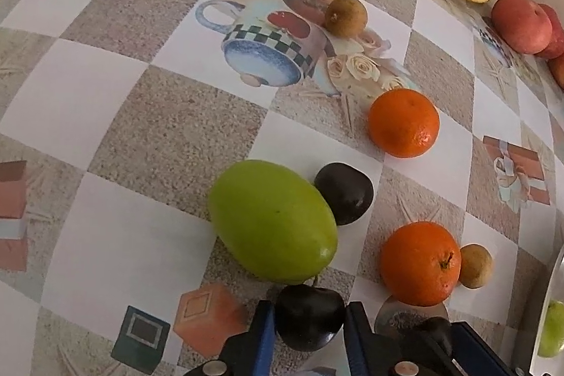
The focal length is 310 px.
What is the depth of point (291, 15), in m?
0.156
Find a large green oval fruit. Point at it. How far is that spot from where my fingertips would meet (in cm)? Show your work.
Where the fingertips would meet: at (305, 308), depth: about 13.1 cm
Large green oval fruit: at (273, 220), depth: about 10.1 cm
Forward = object depth - fingertip depth = 10.1 - 13.1 = -3.0 cm
Right of the fingertips: about -1.0 cm
Down from the fingertips: about -3.7 cm
Distance = sqrt(forward^2 + right^2 + down^2) = sqrt((-3.0)^2 + (-1.0)^2 + (-3.7)^2) = 4.9 cm
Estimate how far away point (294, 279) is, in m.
0.110
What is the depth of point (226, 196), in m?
0.103
